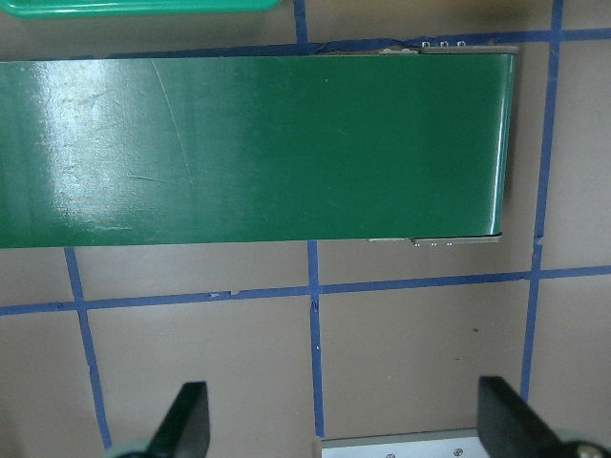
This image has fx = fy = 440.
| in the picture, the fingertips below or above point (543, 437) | above |
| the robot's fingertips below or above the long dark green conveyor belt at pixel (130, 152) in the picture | below |
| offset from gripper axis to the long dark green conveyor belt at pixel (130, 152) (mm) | left: 156 and up: 97 |
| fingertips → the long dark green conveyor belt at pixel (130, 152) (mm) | 280 |
